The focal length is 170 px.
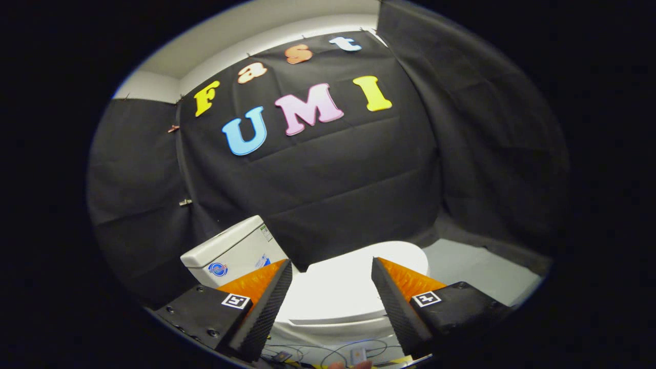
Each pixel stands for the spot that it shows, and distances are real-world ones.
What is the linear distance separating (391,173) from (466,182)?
0.474m

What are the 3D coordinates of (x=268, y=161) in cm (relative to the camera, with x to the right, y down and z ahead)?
(-36.1, -19.2, 88.9)

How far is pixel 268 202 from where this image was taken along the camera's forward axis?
3.045 feet

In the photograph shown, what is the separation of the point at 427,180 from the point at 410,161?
17.8 cm

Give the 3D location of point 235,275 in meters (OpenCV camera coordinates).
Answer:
(-0.232, 0.230, 0.302)

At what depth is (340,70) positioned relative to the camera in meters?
0.801

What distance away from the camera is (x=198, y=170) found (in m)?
0.914

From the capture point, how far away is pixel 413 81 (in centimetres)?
77.2

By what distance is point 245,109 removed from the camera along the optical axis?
33.65 inches

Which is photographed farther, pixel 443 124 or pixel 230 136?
pixel 230 136

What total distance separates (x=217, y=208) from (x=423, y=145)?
1.405m

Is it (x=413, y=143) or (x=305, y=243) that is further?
(x=305, y=243)

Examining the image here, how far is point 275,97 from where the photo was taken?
2.759ft

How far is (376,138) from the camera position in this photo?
2.824 ft

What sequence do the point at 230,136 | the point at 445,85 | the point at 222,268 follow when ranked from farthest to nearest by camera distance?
1. the point at 230,136
2. the point at 445,85
3. the point at 222,268

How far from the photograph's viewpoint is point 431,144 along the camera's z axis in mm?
864

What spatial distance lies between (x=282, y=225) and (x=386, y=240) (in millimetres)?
655

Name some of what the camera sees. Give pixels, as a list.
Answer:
- pale grey floor (477,266)
